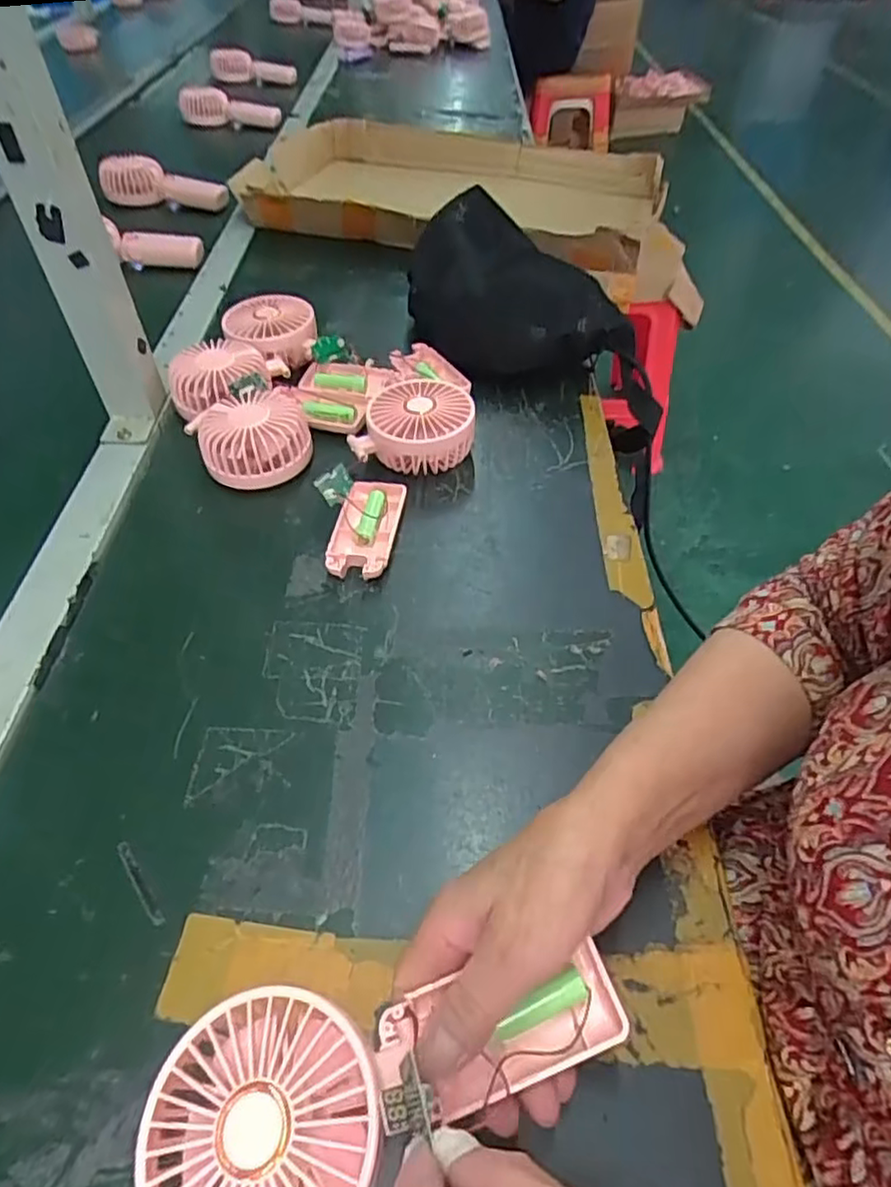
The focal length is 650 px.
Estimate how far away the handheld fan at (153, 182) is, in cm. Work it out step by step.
Endpoints: (98, 179), (226, 187)
Actual size: about 18.3 cm
Size in pixels = sqrt((226 - 98)^2 + (187 - 179)^2) = 128 px
Distance from the camera = focal length * actual size / size in pixels = 650 * 18.3 / 128 = 92.9 cm
